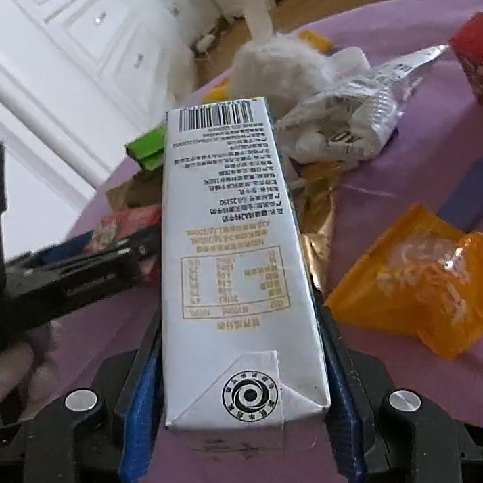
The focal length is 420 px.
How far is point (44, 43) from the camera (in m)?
0.959
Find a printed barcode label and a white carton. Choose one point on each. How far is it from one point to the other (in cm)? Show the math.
Printed barcode label: pixel (232, 111), depth ≈ 13.9 cm
White carton: pixel (243, 358), depth ≈ 9.1 cm
Difference in the image plane ≈ 6.8 cm
Depth difference = 13.9 − 9.1 = 4.8 cm
Distance = √(difference in the image plane² + depth difference²) = √(6.8² + 4.8²) = 8.3 cm
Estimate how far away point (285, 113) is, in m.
0.257
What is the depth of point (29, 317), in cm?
21.2
